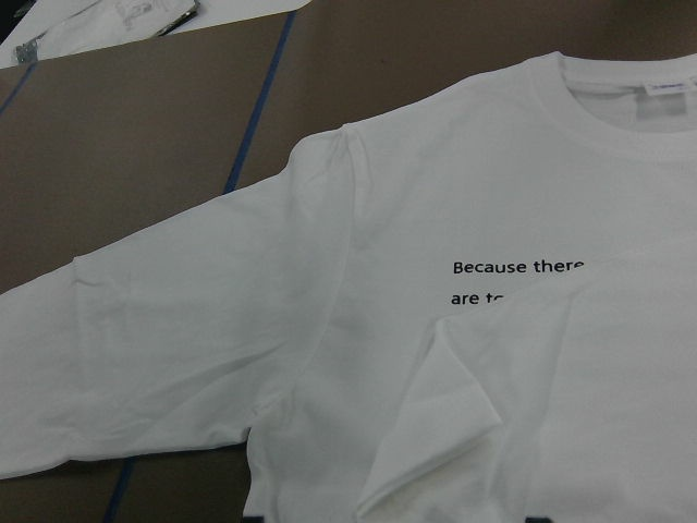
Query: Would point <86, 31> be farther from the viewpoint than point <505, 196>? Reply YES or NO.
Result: YES
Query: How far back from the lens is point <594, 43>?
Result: approx. 40.8 cm
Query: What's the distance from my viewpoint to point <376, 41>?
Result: approx. 49.5 cm
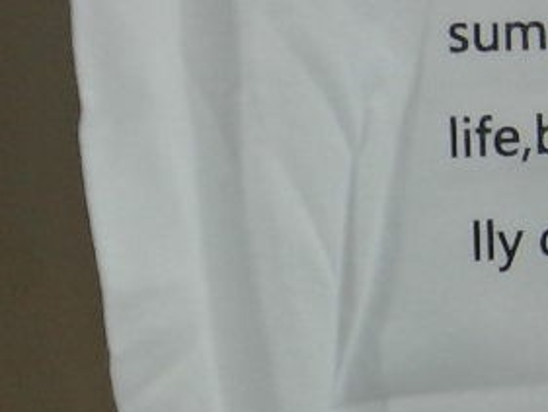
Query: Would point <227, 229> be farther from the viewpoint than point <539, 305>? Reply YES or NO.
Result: NO
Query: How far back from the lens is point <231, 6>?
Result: approx. 18.5 cm
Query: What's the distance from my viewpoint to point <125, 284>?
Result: approx. 17.1 cm
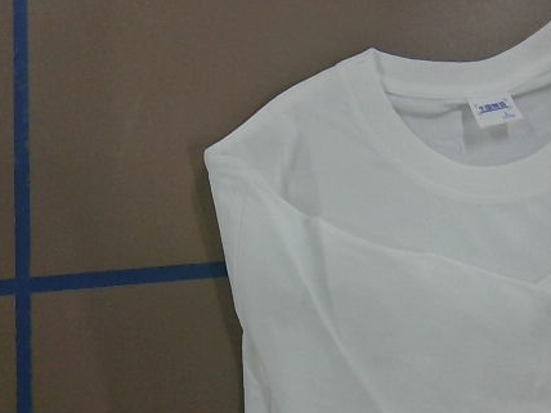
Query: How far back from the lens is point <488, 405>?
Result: approx. 36.4 cm
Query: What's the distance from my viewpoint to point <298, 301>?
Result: approx. 38.0 cm
